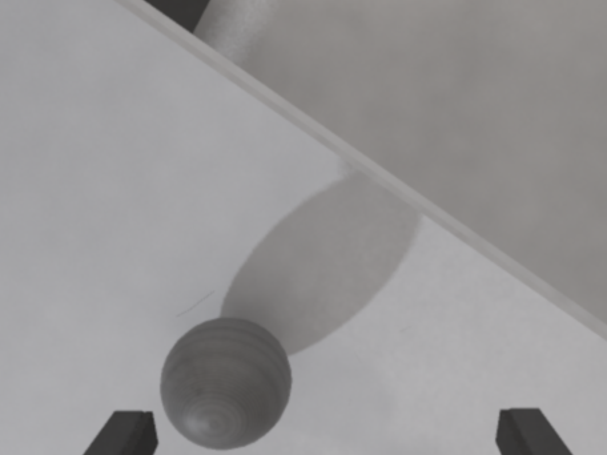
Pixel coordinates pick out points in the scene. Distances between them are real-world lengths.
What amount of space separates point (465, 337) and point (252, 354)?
80 millimetres

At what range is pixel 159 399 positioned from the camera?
19.0 centimetres

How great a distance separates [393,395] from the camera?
0.184m

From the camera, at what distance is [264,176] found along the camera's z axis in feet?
0.527

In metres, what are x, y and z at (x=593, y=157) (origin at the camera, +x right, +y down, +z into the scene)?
(0.610, -0.147, 1.014)

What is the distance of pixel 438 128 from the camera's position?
1015 millimetres

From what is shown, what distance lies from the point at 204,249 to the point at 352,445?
0.100 m

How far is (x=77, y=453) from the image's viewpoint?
201 millimetres

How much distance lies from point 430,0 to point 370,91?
194mm

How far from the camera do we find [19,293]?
179mm

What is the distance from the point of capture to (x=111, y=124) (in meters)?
0.159

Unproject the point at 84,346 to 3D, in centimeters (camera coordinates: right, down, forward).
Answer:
(-8.2, 4.5, 18.4)

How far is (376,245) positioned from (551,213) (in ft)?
3.383

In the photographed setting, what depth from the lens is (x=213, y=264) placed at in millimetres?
171
